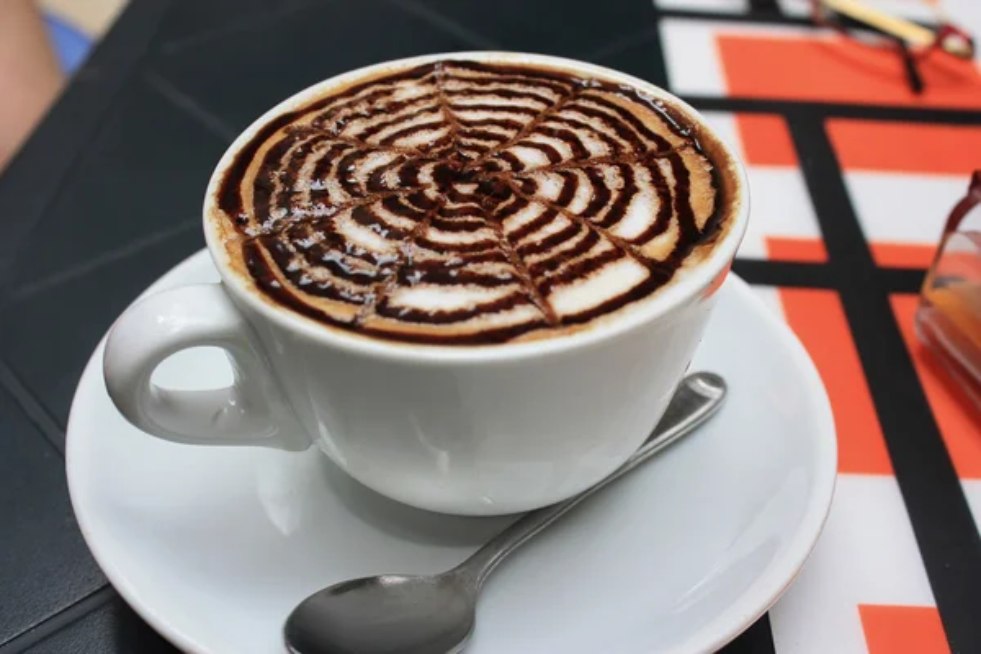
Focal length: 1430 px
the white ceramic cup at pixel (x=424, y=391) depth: 24.5cm
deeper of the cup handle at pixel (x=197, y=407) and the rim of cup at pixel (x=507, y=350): the cup handle
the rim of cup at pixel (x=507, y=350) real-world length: 9.2cm
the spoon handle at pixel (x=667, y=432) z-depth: 29.9cm
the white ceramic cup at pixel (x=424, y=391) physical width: 10.5cm
